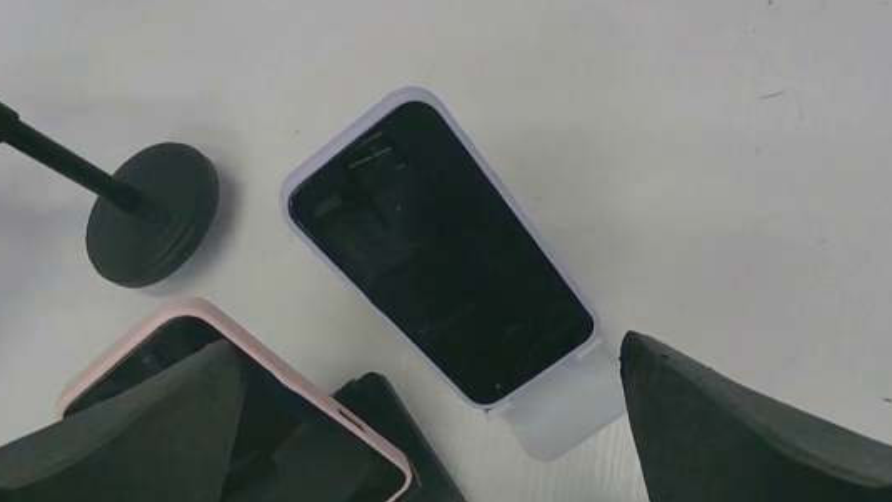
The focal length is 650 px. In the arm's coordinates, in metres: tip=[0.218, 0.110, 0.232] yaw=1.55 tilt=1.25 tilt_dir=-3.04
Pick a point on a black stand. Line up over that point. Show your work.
Black stand: pixel (155, 209)
Where the gripper would land: (579, 439)
Offset right in the image ≈ -0.289 m
Offset up in the image ≈ 0.171 m
Image right, in the arm's axes = (cos(yaw), sin(yaw)) = (cos(1.55), sin(1.55)) = (0.021, 1.000)
Image up, in the arm's axes = (-sin(yaw), cos(yaw)) = (-1.000, 0.021)
Move = offset right × image right + offset up × image up = -0.289 × (0.021, 1.000) + 0.171 × (-1.000, 0.021) = (-0.177, -0.285) m
New position = tip + move = (0.218, 0.110) + (-0.177, -0.285) = (0.041, -0.175) m
Length of the move = √((-0.177)² + (-0.285)²) = 0.335 m
Lined up before the move (within 0.02 m)? 0.335 ≥ 0.02, so no
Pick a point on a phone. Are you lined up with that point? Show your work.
Phone: pixel (310, 472)
Where the gripper would land: (579, 439)
Offset right in the image ≈ -0.106 m
Offset up in the image ≈ -0.019 m
Image right, in the arm's axes = (cos(yaw), sin(yaw)) = (cos(1.55), sin(1.55)) = (0.021, 1.000)
Image up, in the arm's axes = (-sin(yaw), cos(yaw)) = (-1.000, 0.021)
Move = offset right × image right + offset up × image up = -0.106 × (0.021, 1.000) + (-0.019) × (-1.000, 0.021) = (0.017, -0.106) m
New position = tip + move = (0.218, 0.110) + (0.017, -0.106) = (0.235, 0.004) m
Length of the move = √(0.017² + (-0.106)²) = 0.107 m
Lined up (within 0.02 m)? 0.107 ≥ 0.02, so no
